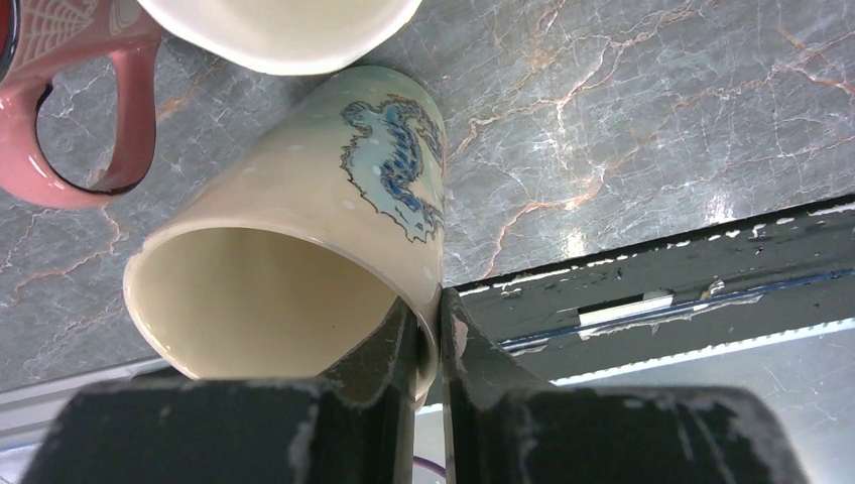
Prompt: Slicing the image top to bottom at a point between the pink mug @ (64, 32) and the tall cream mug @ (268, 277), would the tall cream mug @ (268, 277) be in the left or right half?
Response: right

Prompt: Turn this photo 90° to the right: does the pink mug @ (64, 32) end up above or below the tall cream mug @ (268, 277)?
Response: above

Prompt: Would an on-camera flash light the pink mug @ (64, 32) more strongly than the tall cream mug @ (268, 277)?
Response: yes

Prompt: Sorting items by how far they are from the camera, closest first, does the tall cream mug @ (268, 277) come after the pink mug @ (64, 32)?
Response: yes

